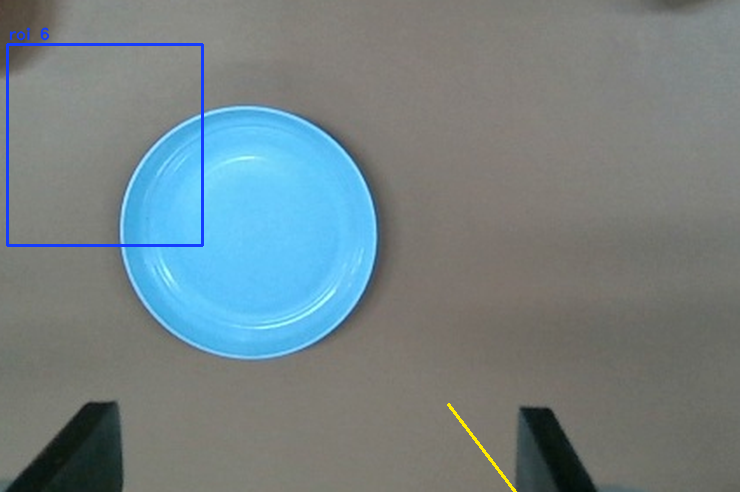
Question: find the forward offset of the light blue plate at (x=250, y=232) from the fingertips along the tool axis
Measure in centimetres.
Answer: 38.0

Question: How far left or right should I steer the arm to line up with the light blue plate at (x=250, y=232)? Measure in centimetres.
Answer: 8.2 left

